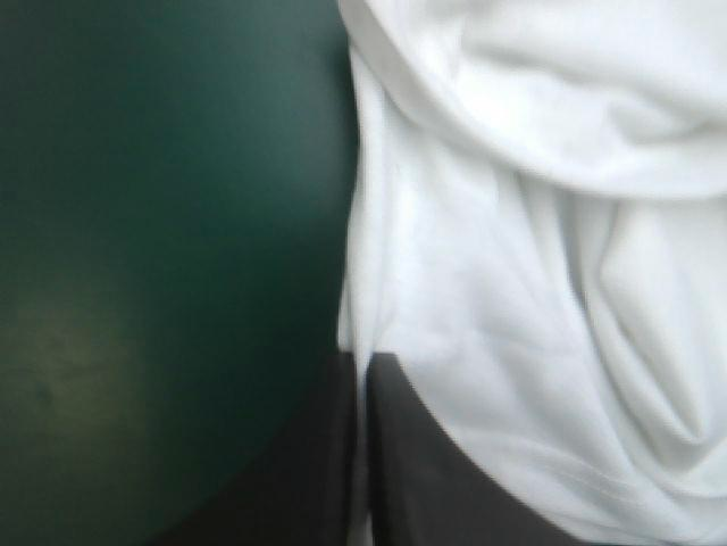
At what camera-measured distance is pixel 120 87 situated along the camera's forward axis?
0.164m

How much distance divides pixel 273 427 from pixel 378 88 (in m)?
0.104

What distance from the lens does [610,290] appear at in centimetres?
16.4

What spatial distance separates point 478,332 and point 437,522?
0.098 metres

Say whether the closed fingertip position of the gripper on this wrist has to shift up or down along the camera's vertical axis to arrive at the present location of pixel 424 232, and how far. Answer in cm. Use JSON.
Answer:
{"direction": "up", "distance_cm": 3.5}

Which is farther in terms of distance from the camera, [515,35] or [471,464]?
[515,35]

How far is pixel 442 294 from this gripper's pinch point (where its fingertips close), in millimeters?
46

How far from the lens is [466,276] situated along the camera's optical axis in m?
0.158

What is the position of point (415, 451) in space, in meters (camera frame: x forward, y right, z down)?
(0.079, 0.008, 0.029)

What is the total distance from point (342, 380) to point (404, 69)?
89 millimetres

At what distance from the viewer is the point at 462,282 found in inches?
6.22

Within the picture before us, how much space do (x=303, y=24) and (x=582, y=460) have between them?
0.486ft

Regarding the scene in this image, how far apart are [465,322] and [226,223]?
0.247 ft

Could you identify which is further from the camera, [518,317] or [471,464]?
[518,317]

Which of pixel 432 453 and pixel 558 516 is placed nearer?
pixel 432 453

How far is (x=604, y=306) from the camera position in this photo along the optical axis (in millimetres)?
166

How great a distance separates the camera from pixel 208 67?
166mm

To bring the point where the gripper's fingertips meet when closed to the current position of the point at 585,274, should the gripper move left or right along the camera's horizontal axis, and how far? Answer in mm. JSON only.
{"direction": "right", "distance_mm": 66}

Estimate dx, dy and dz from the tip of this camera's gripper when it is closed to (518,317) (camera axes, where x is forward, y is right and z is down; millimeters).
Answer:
(38, 43, -11)

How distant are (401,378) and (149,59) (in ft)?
0.396

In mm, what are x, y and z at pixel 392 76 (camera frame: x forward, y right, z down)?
(154, 9, -46)

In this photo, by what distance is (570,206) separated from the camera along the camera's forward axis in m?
0.169

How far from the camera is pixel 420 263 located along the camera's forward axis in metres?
0.157

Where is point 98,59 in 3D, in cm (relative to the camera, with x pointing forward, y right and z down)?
(16.3, -7.5, -5.3)

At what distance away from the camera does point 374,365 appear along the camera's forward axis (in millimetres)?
107
